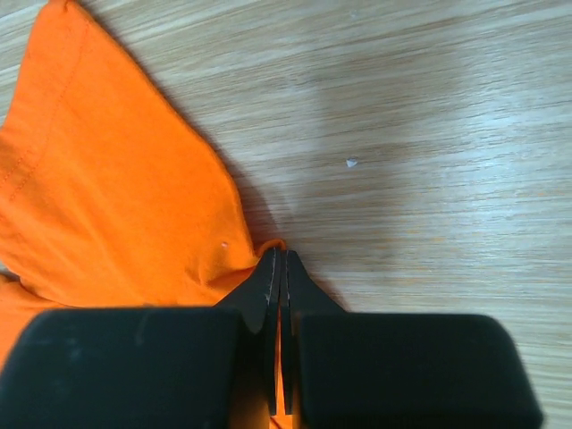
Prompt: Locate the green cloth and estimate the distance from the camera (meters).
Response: Not in this picture

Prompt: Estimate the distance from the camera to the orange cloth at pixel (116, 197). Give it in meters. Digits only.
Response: 0.158

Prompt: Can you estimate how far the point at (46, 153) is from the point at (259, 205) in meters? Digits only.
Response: 0.105

